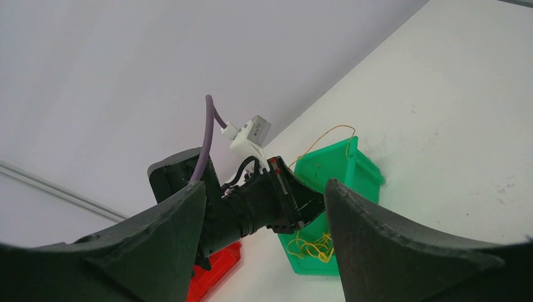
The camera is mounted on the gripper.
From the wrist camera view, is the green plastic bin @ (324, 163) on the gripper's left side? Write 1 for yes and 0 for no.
0

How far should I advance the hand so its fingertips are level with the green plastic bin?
Approx. 186 mm

